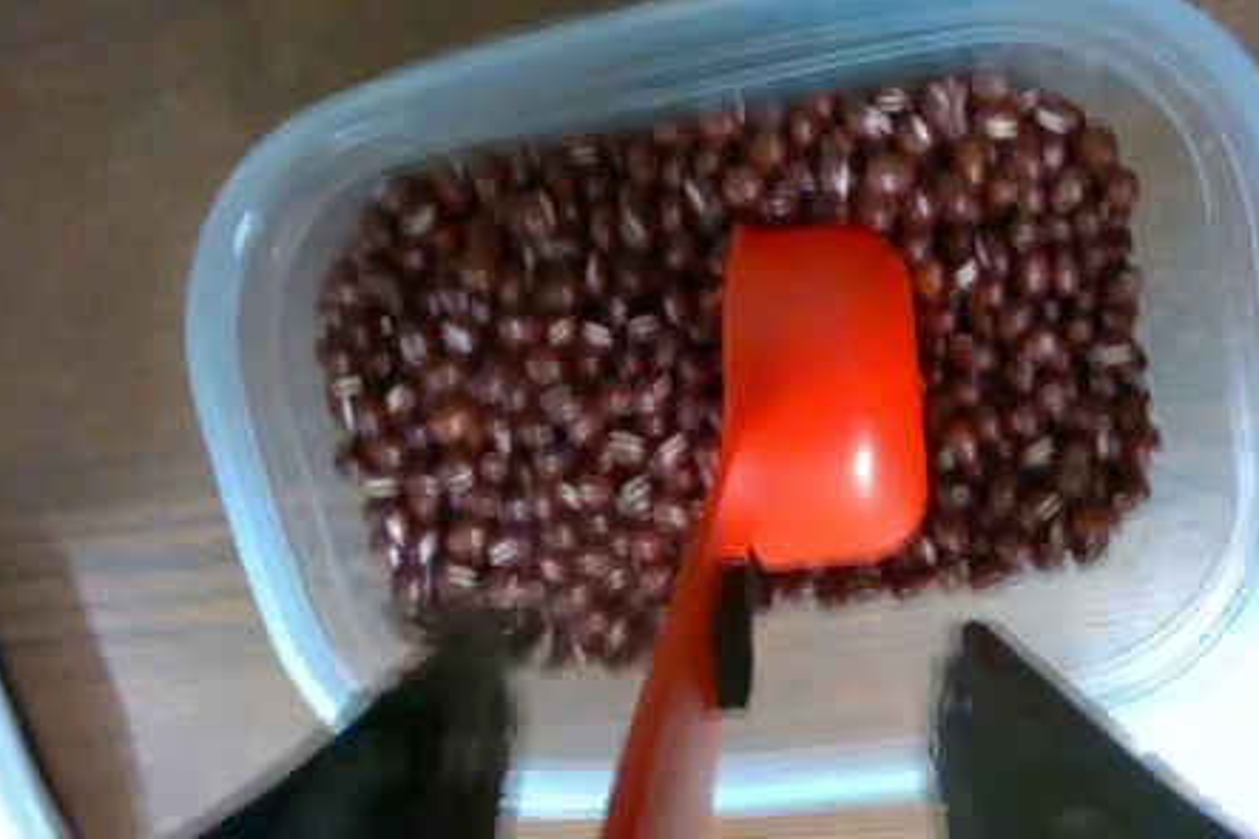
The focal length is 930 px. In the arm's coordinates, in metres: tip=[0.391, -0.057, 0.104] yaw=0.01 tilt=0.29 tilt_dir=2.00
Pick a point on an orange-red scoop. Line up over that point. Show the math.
Orange-red scoop: at (825, 385)
Spot straight below the gripper: (734, 662)
Error right in the picture ≈ 0.007 m
Error up in the picture ≈ 0.020 m
Picture right, in the arm's axes = (cos(yaw), sin(yaw)) = (cos(0.01), sin(0.01)) = (1.000, 0.010)
Picture up, in the arm's axes = (-sin(yaw), cos(yaw)) = (-0.010, 1.000)
Move = error right * picture right + error up * picture up = 0.007 * (1.000, 0.010) + 0.020 * (-0.010, 1.000) = (0.007, 0.020) m
Target = tip + move = (0.391, -0.057) + (0.007, 0.020) = (0.398, -0.037) m
Distance to move = sqrt(0.007^2 + 0.020^2) = 0.021 m
Lined up already (within 0.02 m)? 0.021 >= 0.02, so no
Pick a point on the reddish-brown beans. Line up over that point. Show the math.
Reddish-brown beans: at (518, 385)
Spot straight below the gripper: (734, 662)
Error right in the picture ≈ -0.042 m
Error up in the picture ≈ 0.016 m
Picture right, in the arm's axes = (cos(yaw), sin(yaw)) = (cos(0.01), sin(0.01)) = (1.000, 0.010)
Picture up, in the arm's axes = (-sin(yaw), cos(yaw)) = (-0.010, 1.000)
Move = error right * picture right + error up * picture up = -0.042 * (1.000, 0.010) + 0.016 * (-0.010, 1.000) = (-0.042, 0.016) m
Target = tip + move = (0.391, -0.057) + (-0.042, 0.016) = (0.349, -0.041) m
Distance to move = sqrt((-0.042)^2 + 0.016^2) = 0.045 m
Lined up already (within 0.02 m)? 0.045 >= 0.02, so no
